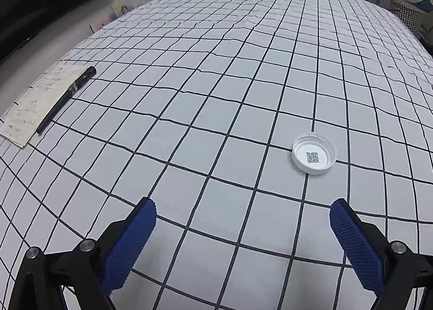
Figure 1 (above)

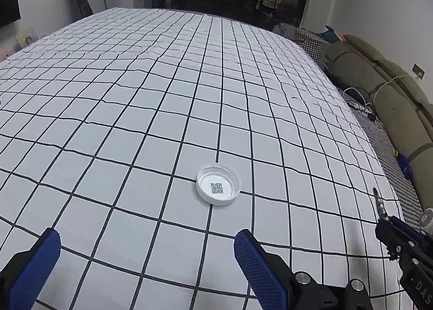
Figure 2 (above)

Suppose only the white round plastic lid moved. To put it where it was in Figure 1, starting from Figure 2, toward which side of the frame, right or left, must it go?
right
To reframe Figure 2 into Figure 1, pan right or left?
left
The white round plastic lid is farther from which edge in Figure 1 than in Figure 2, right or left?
left
